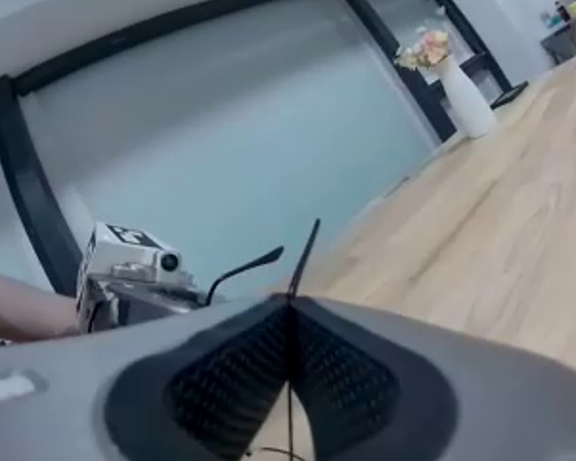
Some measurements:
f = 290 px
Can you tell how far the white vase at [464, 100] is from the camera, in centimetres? about 68.7cm
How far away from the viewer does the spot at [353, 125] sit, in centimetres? about 130.7cm
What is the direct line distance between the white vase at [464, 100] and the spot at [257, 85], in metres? about 0.851m
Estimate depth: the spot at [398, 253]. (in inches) about 18.1in
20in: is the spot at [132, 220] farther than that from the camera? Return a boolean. true
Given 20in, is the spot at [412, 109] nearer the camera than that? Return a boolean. false
